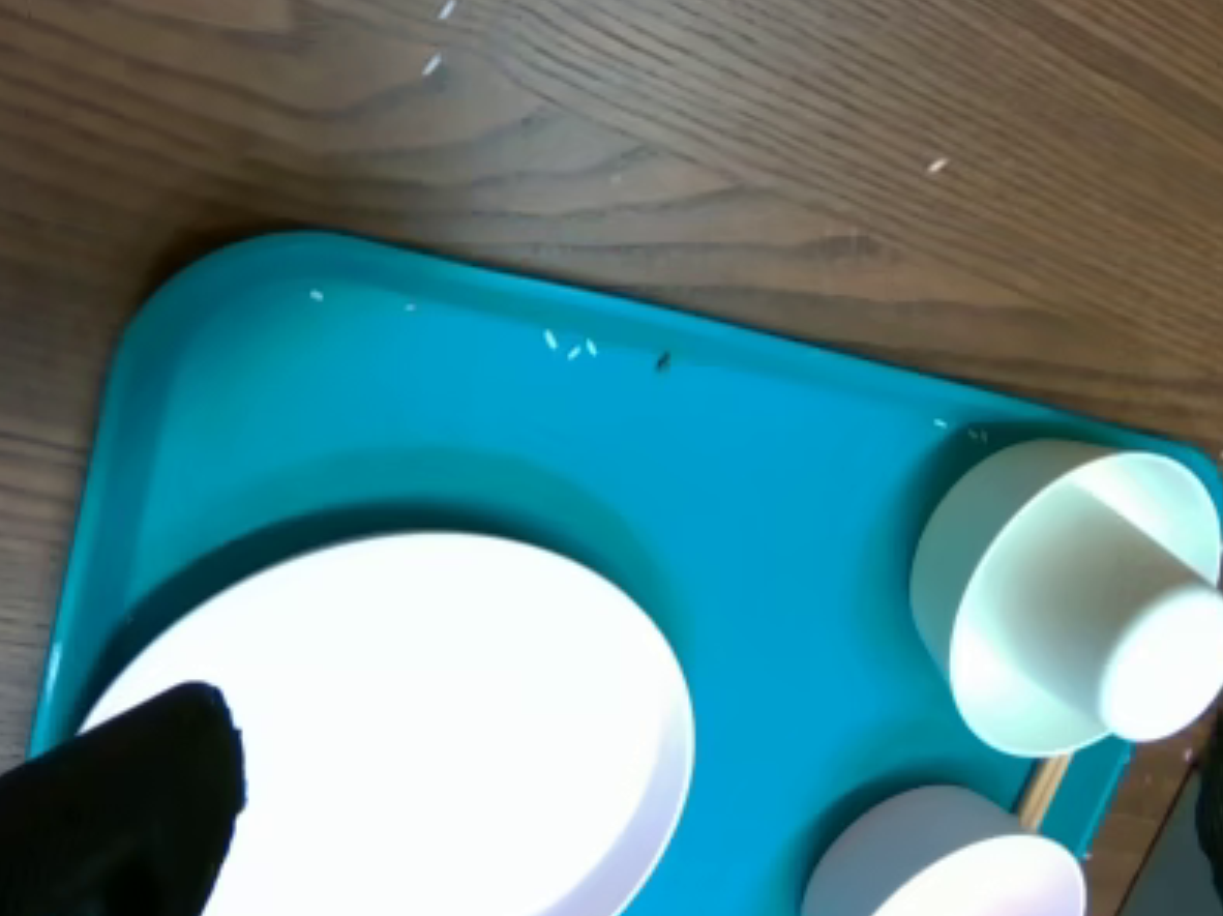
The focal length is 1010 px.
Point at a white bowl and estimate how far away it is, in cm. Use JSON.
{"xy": [938, 870], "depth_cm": 37.4}
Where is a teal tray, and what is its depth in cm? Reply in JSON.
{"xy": [364, 389], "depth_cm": 28.3}
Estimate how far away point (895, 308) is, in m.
0.348
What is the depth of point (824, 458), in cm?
35.2
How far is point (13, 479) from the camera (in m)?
0.259
